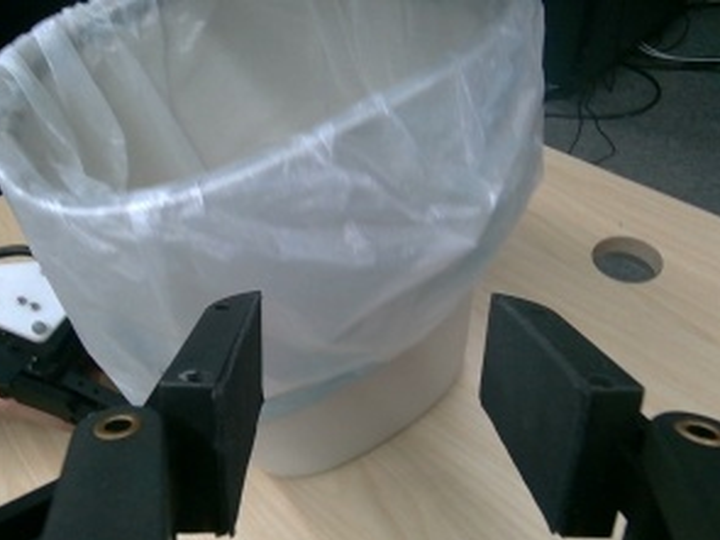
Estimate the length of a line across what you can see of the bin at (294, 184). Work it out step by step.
Physical size ≈ 16.3 cm
Opposite edges: (28, 238), (504, 238)
Size in pixels = 504 − 28 = 476 px
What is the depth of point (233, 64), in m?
0.311
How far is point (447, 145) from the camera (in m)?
0.165
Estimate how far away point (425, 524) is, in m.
0.310
